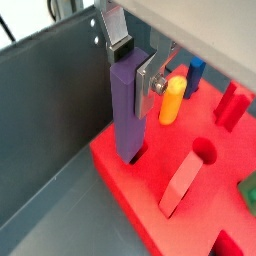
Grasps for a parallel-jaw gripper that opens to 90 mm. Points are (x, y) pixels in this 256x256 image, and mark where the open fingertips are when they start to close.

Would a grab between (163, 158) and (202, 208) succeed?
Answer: Yes

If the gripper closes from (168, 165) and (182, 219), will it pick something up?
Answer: Yes

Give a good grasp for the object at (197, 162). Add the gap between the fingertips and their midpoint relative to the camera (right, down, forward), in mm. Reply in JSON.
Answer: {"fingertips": [[164, 173], [192, 204]], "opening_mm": 38, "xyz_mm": [60, 52, 177]}

